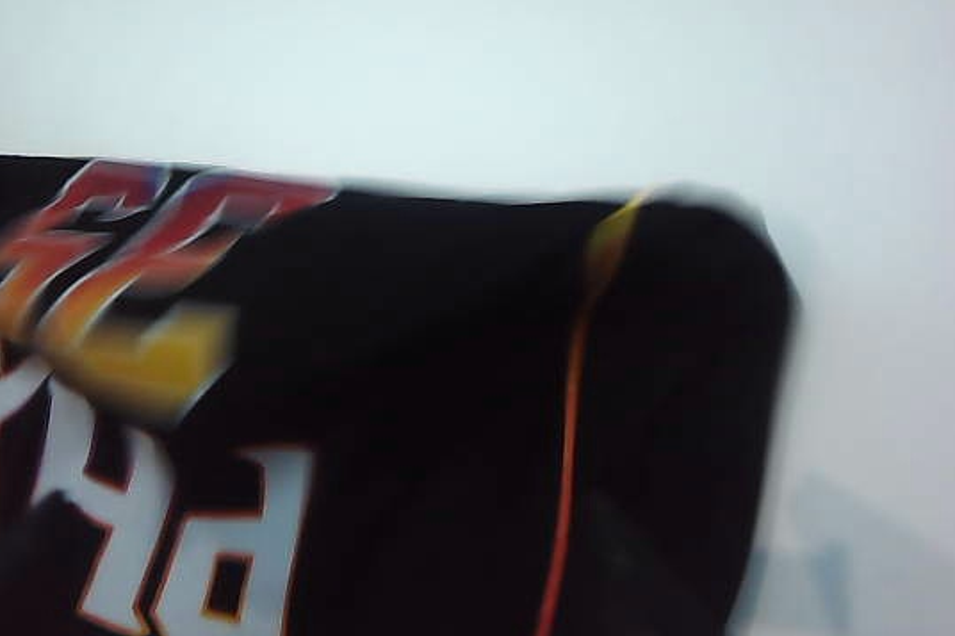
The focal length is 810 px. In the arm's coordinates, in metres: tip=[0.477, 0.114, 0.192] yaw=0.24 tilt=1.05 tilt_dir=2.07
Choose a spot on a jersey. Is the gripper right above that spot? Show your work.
Jersey: at (416, 391)
Where the gripper would land: (602, 569)
Error right in the image ≈ -0.053 m
Error up in the image ≈ 0.049 m
Image right, in the arm's axes = (cos(yaw), sin(yaw)) = (cos(0.24), sin(0.24)) = (0.971, 0.238)
Image up, in the arm's axes = (-sin(yaw), cos(yaw)) = (-0.238, 0.971)
Move = error right * image right + error up * image up = -0.053 * (0.971, 0.238) + 0.049 * (-0.238, 0.971) = (-0.063, 0.035) m
Goal = tip + move = (0.477, 0.114) + (-0.063, 0.035) = (0.414, 0.149) m
Length of the move = sqrt((-0.063)^2 + 0.035^2) = 0.072 m
Lined up (within 0.02 m)? 0.072 >= 0.02, so no
